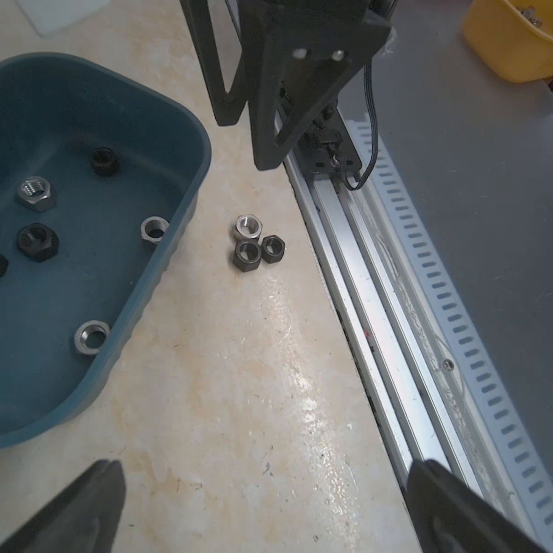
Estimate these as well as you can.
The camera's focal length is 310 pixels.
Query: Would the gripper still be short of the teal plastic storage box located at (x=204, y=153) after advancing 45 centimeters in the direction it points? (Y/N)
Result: N.
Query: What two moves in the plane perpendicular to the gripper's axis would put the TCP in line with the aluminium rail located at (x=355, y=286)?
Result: 9 centimeters right; 4 centimeters down.
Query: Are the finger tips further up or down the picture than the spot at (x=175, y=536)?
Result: Up.
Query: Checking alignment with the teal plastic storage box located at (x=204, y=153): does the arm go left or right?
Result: Left.
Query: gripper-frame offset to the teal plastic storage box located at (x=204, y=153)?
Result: 4 centimeters left; 7 centimeters up; 18 centimeters forward.
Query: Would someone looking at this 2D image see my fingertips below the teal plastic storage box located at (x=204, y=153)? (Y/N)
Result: Y.
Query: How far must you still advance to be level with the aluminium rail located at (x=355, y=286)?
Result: About 20 centimeters.
